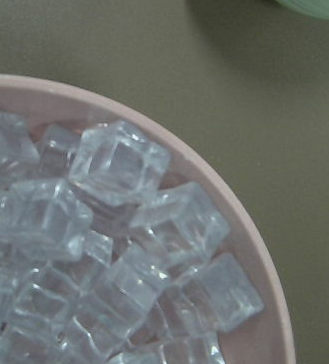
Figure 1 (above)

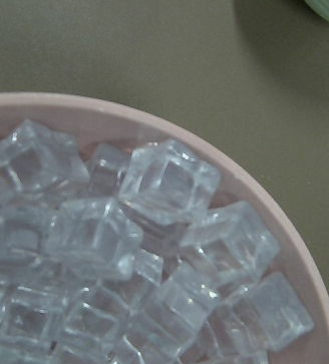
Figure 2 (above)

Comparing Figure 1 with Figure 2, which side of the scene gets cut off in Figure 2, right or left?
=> right
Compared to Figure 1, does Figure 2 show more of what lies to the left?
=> yes
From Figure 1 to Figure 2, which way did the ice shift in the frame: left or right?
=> right
